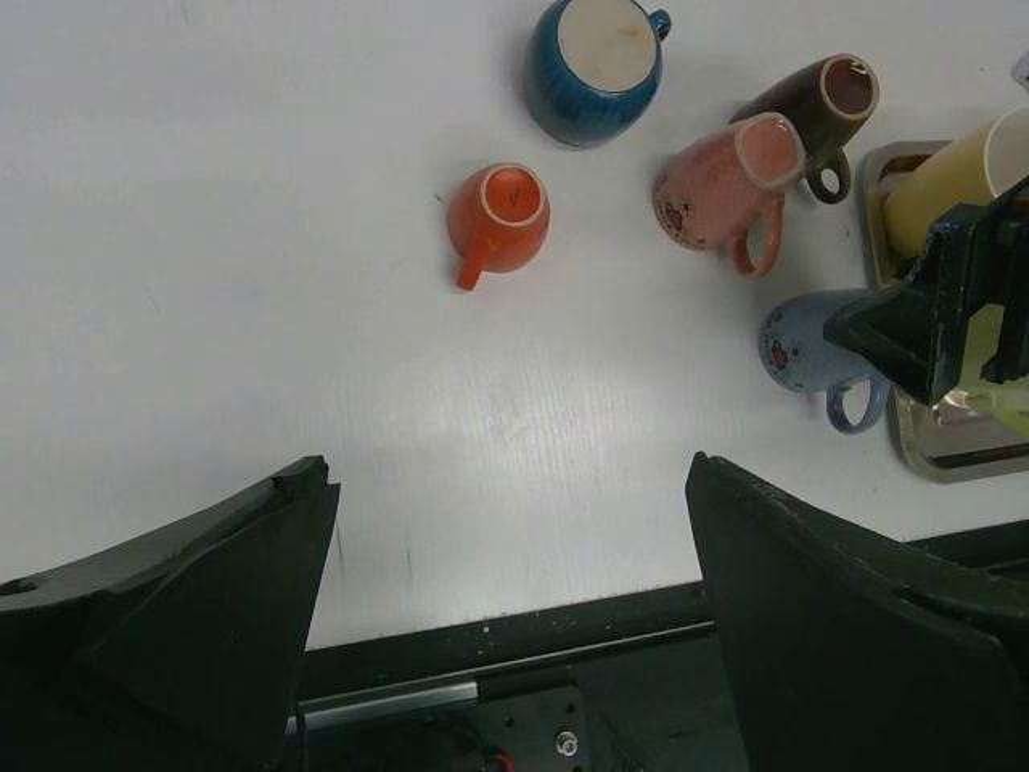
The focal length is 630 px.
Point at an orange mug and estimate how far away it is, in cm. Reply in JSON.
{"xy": [499, 221], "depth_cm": 35.8}
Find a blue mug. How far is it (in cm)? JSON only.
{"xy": [595, 49], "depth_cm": 36.8}
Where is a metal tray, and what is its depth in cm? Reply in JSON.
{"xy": [952, 443], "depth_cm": 47.4}
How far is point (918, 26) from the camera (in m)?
0.49
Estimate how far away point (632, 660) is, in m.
0.42
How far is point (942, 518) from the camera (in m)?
0.47
